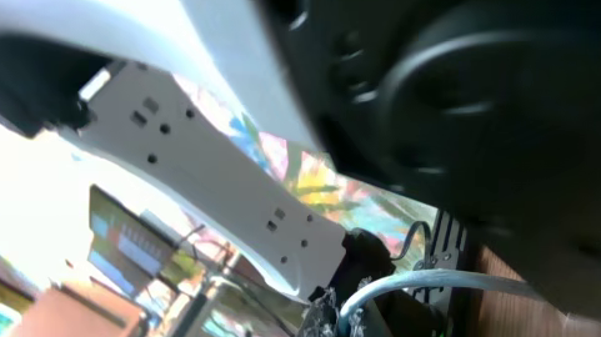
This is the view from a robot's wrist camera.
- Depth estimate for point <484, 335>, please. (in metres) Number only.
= 0.34
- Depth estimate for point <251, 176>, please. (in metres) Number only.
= 0.27
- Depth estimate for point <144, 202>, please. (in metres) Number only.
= 1.58
